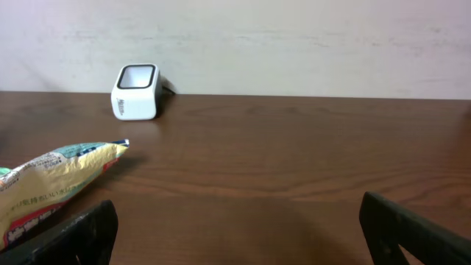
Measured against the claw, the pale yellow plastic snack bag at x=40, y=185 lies left.
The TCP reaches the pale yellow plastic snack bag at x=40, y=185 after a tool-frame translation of 20.4 cm left, 8.3 cm down and 12.9 cm forward.
